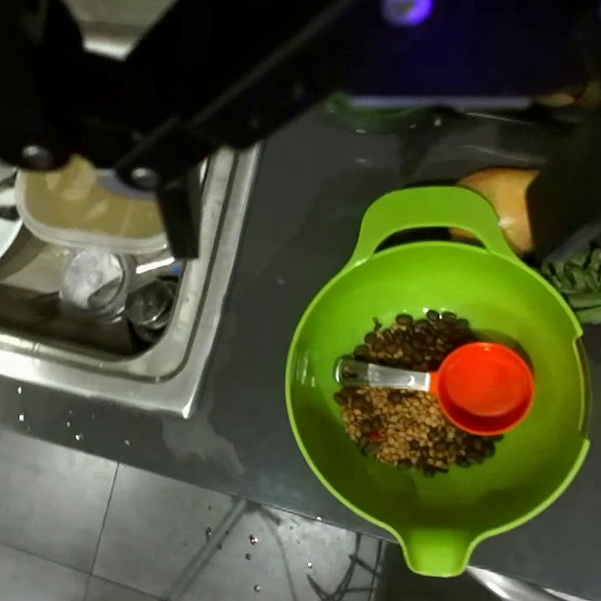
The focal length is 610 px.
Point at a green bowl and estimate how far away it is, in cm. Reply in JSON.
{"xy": [446, 510], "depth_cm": 44.5}
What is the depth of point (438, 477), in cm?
47.0
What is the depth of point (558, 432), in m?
0.43
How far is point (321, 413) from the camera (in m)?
0.48
